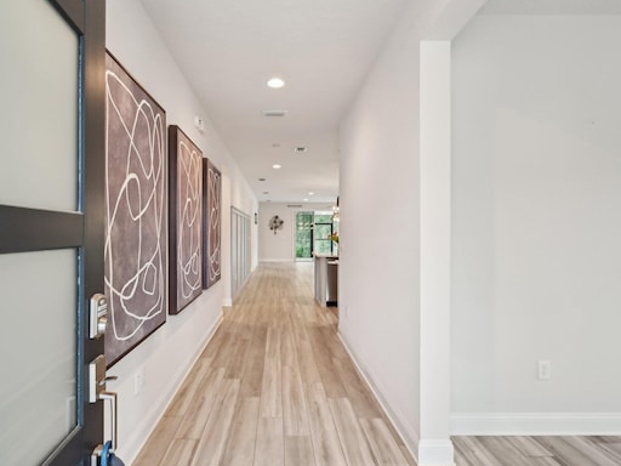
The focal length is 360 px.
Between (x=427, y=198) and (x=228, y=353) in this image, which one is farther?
(x=228, y=353)

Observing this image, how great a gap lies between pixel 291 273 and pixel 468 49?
365 inches

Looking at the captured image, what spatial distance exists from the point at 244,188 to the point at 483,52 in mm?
6715

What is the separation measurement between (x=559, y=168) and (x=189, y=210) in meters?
2.69

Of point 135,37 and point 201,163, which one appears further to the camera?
point 201,163

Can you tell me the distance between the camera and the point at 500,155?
90.5 inches

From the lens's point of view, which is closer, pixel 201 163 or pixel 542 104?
pixel 542 104

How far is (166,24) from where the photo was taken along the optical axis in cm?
229

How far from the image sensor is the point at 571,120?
2335 millimetres

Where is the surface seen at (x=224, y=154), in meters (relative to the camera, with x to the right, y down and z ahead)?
(-1.30, -1.17, 5.32)

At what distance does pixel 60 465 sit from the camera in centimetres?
71

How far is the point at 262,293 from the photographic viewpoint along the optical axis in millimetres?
7483

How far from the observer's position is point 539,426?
2288 mm

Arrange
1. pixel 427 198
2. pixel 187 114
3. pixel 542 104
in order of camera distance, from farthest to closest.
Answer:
pixel 187 114 → pixel 542 104 → pixel 427 198

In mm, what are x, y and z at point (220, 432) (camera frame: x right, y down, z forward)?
(-569, 1251, 2166)

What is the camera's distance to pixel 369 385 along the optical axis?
293cm

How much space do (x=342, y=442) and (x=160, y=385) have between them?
1.26 meters

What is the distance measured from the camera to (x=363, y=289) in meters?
3.30

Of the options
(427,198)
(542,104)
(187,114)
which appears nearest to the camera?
(427,198)

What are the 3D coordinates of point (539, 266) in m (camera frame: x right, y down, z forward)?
(1.42, 0.21, 2.31)

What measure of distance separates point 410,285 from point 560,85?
158 centimetres

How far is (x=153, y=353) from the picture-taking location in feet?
7.31

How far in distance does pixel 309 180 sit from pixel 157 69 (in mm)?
6444
